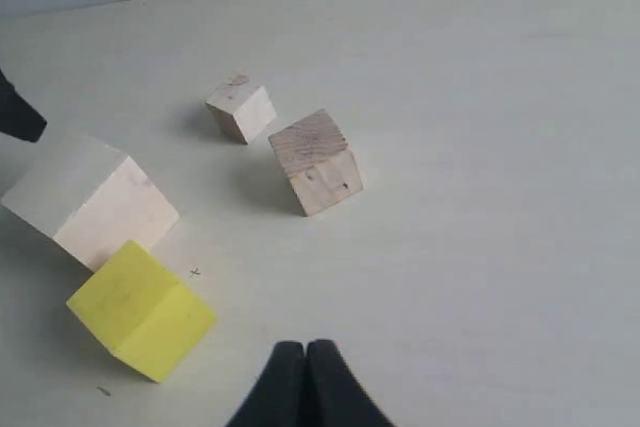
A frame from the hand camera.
If the gripper moves 50cm in the direction it points, is it still short of the medium wooden cube at pixel column 86, row 195, or not? Reply YES or NO.

NO

Left or right of the claw is the yellow cube at pixel column 136, row 307?

Left, I think.

Going 39cm along the direction the fingers point: short of the tiny wooden cube at pixel column 313, row 153 still? Reply YES or NO.

NO

If the end effector travels 9.1cm straight along where it's pointed, does it stop short of the yellow cube at pixel column 136, row 307? Reply YES or NO.

YES

